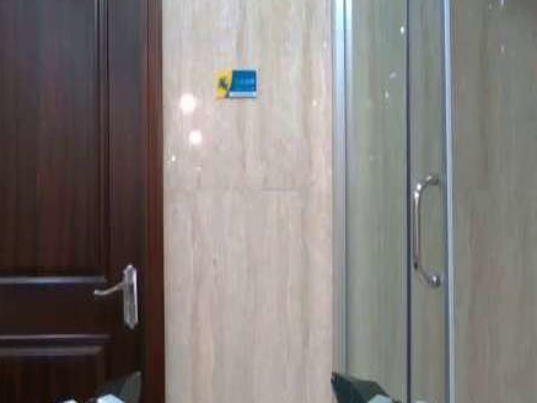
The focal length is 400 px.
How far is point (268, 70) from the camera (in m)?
1.192
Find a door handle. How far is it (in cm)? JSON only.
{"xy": [129, 285], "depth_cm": 124.9}
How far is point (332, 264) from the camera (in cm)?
119.3
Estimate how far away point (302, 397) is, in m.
1.187
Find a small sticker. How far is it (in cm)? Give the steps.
Pixel: (235, 82)
Edges: (218, 83), (257, 83)
Apparent size = 257 - 218 = 39 px
True size ≈ 11.7 cm
Distance from the camera = focal length * true size / apparent size = 400 * 11.7 / 39 = 120.0 cm
